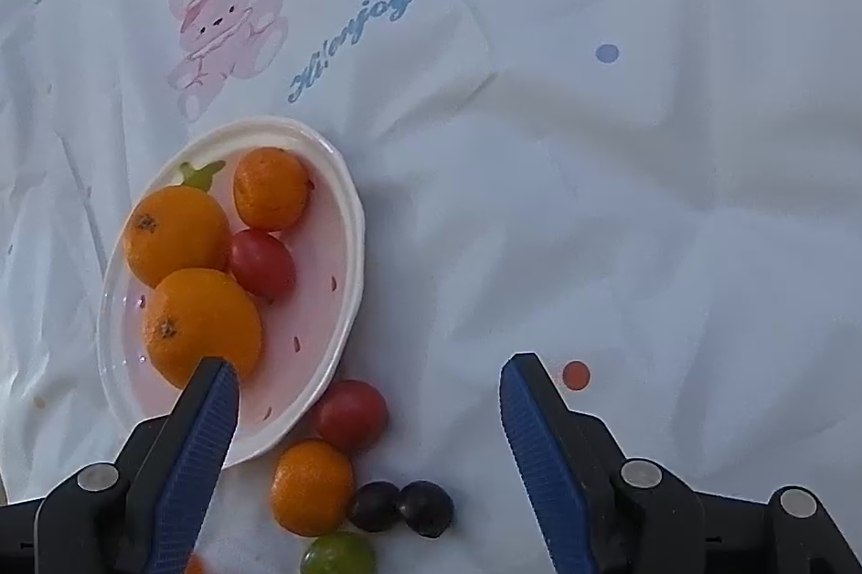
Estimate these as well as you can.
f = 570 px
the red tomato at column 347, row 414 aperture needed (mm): 30
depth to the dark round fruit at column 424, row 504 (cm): 19
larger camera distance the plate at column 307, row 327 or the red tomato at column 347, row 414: plate
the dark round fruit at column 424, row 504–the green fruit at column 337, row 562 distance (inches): 2
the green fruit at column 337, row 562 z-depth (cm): 20
